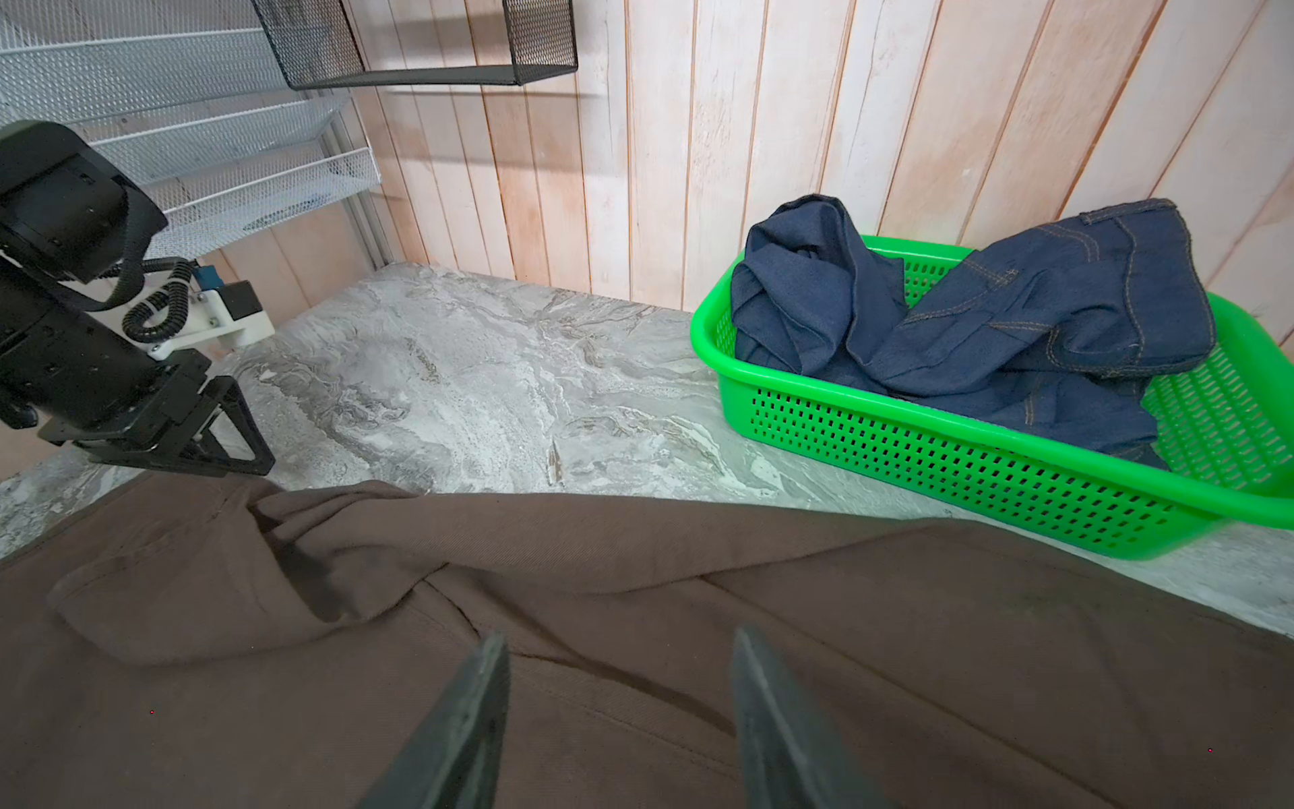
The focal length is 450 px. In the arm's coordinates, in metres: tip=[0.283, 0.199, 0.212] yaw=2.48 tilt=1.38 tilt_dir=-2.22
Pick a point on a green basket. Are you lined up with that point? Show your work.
Green basket: pixel (1125, 510)
Going straight down, the gripper lands: below the picture
Offset right in the picture ≈ 0.296 m
Offset up in the picture ≈ 0.126 m
Picture right, in the arm's axes = (cos(yaw), sin(yaw)) = (cos(2.48), sin(2.48)) = (-0.789, 0.614)
Picture up, in the arm's axes = (-sin(yaw), cos(yaw)) = (-0.614, -0.789)
Move = offset right · picture right + offset up · picture up = 0.296 · (-0.789, 0.614) + 0.126 · (-0.614, -0.789) = (-0.311, 0.082) m
Target = tip + move = (0.283, 0.199) + (-0.311, 0.082) = (-0.028, 0.281) m
Distance to move = √((-0.311)² + 0.082²) = 0.322 m
Lined up (within 0.02 m)? 0.322 ≥ 0.02, so no
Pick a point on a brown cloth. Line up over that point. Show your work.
Brown cloth: pixel (240, 630)
Going straight down, the gripper lands: below the picture
Offset right in the picture ≈ -0.277 m
Offset up in the picture ≈ 0.116 m
Picture right, in the arm's axes = (cos(yaw), sin(yaw)) = (cos(2.48), sin(2.48)) = (-0.789, 0.614)
Picture up, in the arm's axes = (-sin(yaw), cos(yaw)) = (-0.614, -0.789)
Move = offset right · picture right + offset up · picture up = -0.277 · (-0.789, 0.614) + 0.116 · (-0.614, -0.789) = (0.147, -0.262) m
Target = tip + move = (0.283, 0.199) + (0.147, -0.262) = (0.430, -0.063) m
Distance to move = √(0.147² + (-0.262)²) = 0.300 m
Lined up to begin with (within 0.02 m)? 0.300 ≥ 0.02, so no
